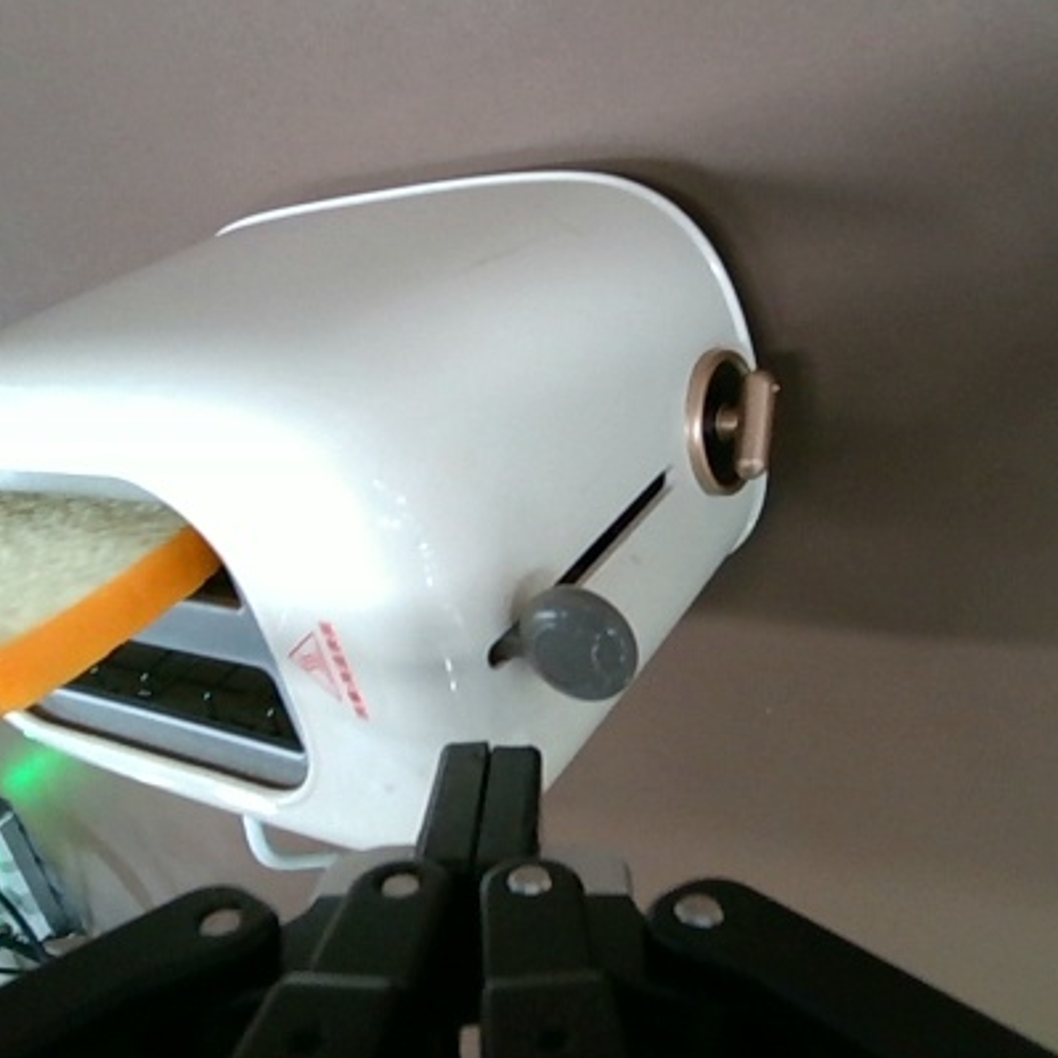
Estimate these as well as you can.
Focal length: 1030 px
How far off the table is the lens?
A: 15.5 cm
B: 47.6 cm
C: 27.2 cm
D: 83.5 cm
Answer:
C
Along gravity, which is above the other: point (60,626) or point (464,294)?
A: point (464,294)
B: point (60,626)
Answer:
B
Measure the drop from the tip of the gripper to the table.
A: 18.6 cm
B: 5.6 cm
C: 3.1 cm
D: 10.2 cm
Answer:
A
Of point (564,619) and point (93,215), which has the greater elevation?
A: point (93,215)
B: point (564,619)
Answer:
B
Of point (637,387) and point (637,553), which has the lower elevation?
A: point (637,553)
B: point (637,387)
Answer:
B
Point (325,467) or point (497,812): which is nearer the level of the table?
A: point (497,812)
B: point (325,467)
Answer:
B
